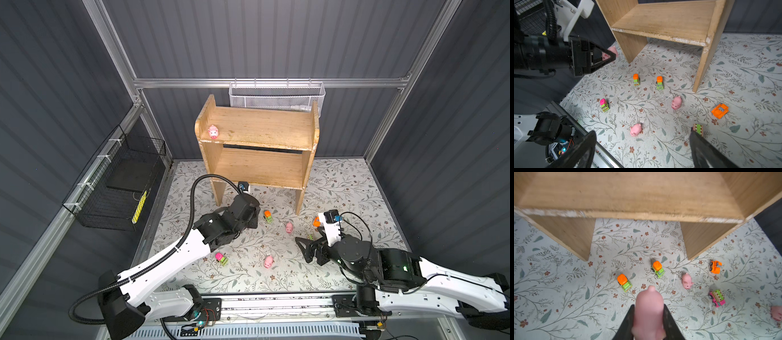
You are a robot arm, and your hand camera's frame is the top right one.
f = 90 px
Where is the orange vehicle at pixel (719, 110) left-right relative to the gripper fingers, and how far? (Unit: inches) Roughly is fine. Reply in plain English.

The horizontal offset in the image from the tool tip to the orange vehicle at pixel (719, 110) is 10 inches right.

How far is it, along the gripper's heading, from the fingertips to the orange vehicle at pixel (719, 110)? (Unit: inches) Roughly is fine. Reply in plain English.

Depth-wise, along the approach, the orange vehicle at pixel (719, 110) lies in front of the fingers by 6 inches.

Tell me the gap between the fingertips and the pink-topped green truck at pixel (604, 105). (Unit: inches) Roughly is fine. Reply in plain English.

The pink-topped green truck at pixel (604, 105) sits 15 inches from the gripper's fingertips.

